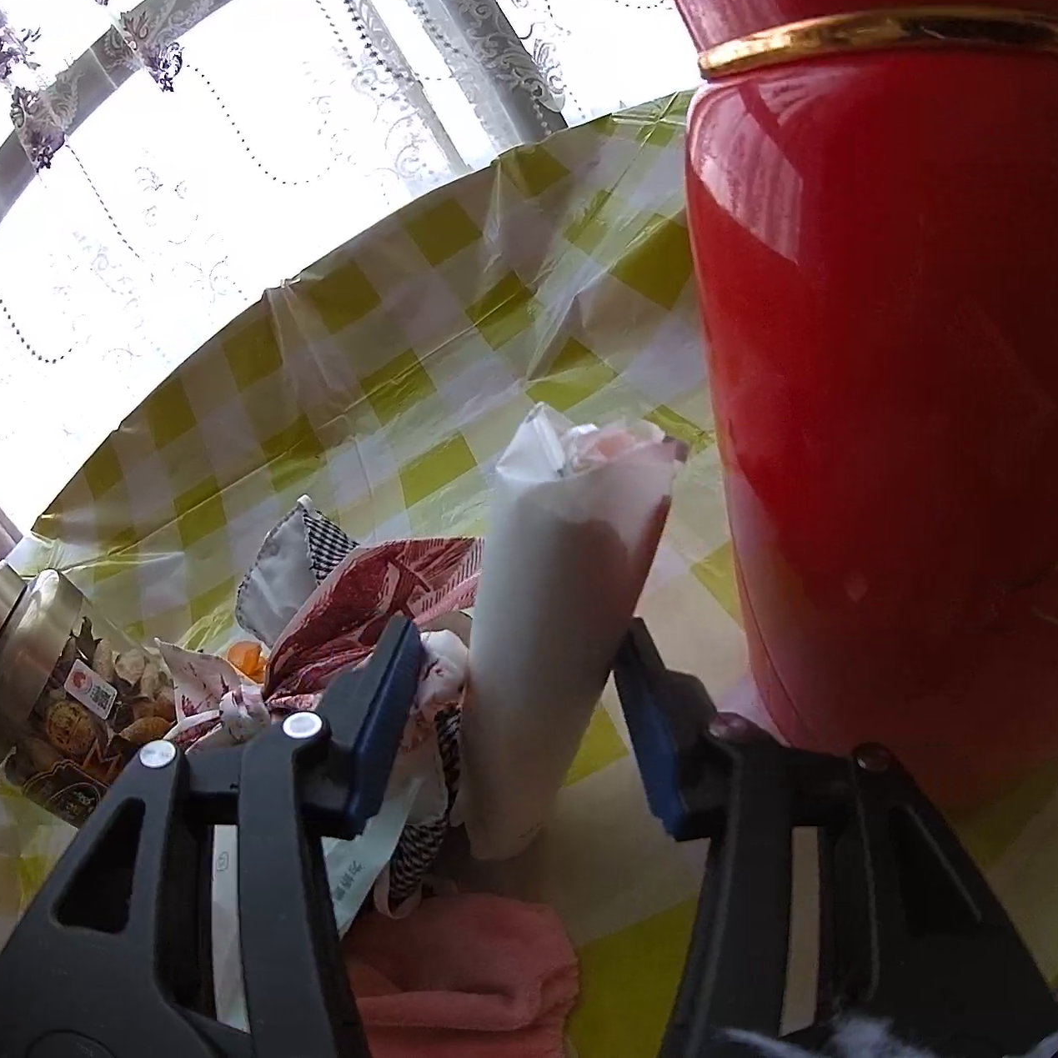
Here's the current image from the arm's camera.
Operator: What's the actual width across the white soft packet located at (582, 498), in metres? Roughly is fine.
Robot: 0.03 m
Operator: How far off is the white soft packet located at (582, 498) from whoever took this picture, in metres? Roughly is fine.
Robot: 0.09 m
